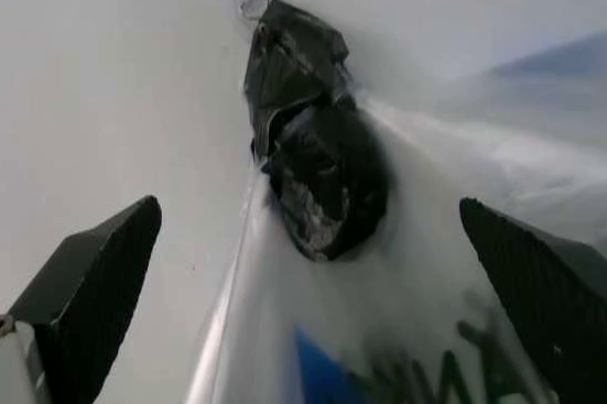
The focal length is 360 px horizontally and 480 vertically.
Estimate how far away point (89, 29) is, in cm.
28.5
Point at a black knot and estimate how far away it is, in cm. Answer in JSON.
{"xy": [313, 154], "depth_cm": 18.9}
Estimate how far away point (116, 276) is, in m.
0.093
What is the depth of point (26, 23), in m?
0.307
